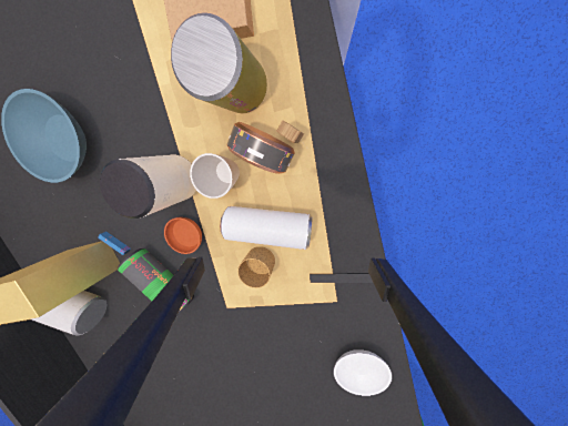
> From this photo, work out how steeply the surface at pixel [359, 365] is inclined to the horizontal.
Approx. 0 degrees.
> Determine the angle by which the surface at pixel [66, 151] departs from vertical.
Approx. 90 degrees.
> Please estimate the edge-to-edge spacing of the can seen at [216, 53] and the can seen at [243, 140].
Approx. 1.6 cm.
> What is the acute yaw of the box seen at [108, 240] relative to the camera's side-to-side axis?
Approx. 35 degrees.
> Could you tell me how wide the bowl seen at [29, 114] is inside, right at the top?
Approx. 12.9 cm.
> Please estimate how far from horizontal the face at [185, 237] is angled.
Approx. 0 degrees.
